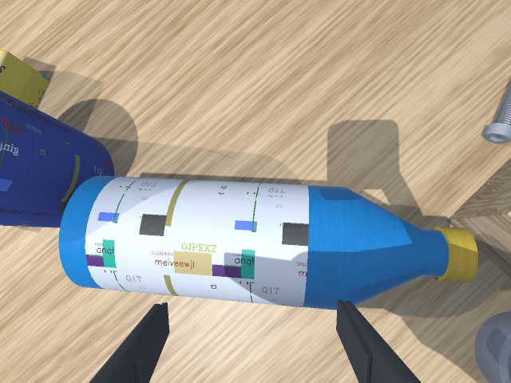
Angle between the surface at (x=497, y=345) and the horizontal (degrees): 87°
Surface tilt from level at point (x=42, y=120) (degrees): 89°
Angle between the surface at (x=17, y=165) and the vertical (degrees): 0°
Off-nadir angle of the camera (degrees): 10°
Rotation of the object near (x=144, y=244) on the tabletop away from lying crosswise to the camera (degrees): 4°
